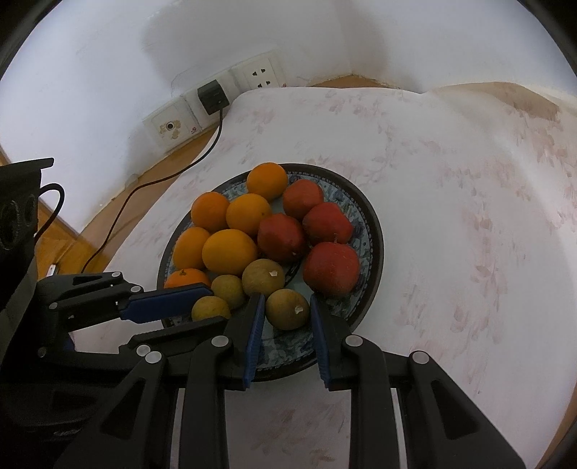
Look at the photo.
> For my lab report, what is the width of the fruit at (331,269)?
(A) 1.2 centimetres
(B) 1.9 centimetres
(C) 3.1 centimetres
(D) 5.1 centimetres
C
> Estimate depth: the blue-patterned plate.
(A) 22.4 centimetres
(B) 11.4 centimetres
B
> If I drew a straight line from the blue-patterned plate at (287,352) to the fruit at (331,269), how long would it be?
(A) 5.3 centimetres
(B) 9.1 centimetres
A
